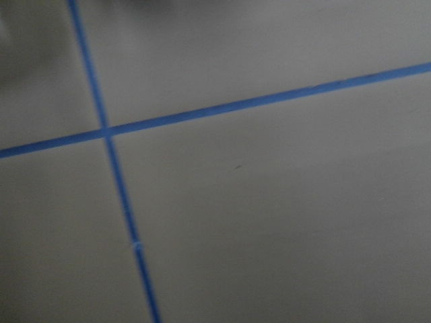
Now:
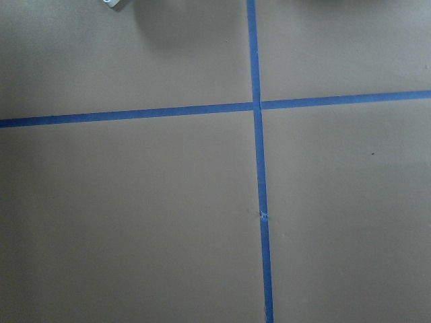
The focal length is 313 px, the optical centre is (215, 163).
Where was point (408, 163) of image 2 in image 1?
[395, 143]
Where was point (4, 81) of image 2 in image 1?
out of view
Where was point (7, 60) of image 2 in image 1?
out of view
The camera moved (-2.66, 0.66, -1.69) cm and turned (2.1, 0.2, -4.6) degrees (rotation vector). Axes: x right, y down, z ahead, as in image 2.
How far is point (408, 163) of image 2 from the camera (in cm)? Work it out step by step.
In image 1: (395, 143)
Lens distortion: small
Without the rotation = (395, 143) rotated by (-2.1, -0.2, 4.6) degrees = (394, 169)
Parallax in x = 394 - 408 = -14 px
Pixels from centre = 394 - 215 = 179 px
Depth = (focal length * move right - pixels from centre * move ahead) / parallax = (313 * (-2.66) - 179 * (-1.69)) / (-14) = (-832.58 - (-302.51)) / (-14) = -530.07 / (-14) = 37.9 cm
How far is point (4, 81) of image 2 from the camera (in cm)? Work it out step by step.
In image 1: out of view, so can't triangulate
Estimated depth: about 37.5 cm
